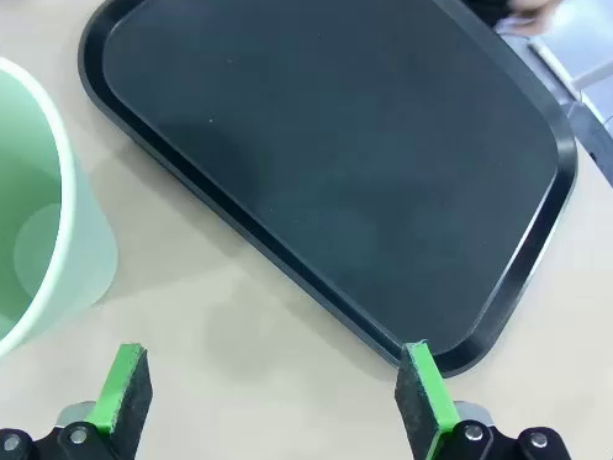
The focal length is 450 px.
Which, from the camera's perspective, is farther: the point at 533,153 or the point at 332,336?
the point at 533,153

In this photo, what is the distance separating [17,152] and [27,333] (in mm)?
107

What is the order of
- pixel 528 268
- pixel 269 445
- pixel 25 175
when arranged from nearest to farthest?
pixel 25 175 < pixel 269 445 < pixel 528 268

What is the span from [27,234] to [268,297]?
0.493 ft

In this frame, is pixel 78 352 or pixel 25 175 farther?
pixel 78 352

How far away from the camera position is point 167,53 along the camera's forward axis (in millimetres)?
262

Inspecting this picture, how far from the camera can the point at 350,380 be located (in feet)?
0.88

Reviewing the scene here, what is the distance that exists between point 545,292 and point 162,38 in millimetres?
341

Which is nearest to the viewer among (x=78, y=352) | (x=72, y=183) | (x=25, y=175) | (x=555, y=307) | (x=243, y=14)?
(x=72, y=183)

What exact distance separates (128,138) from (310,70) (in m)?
0.13

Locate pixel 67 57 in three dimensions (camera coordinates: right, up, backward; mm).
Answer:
(-154, 114, -247)

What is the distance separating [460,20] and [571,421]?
356mm

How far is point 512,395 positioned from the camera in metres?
0.30

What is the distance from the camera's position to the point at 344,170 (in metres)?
0.28

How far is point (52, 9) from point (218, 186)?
0.18 meters

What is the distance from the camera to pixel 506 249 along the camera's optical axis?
12.27 inches

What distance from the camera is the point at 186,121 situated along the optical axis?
0.852ft

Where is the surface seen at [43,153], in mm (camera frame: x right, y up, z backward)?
(-107, 32, -158)

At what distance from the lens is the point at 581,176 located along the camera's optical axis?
0.35m

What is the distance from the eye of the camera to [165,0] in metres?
0.27

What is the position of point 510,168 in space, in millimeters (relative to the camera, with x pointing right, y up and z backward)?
(160, 49, -324)

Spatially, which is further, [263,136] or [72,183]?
[263,136]

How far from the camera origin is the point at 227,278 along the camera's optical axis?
0.26 m
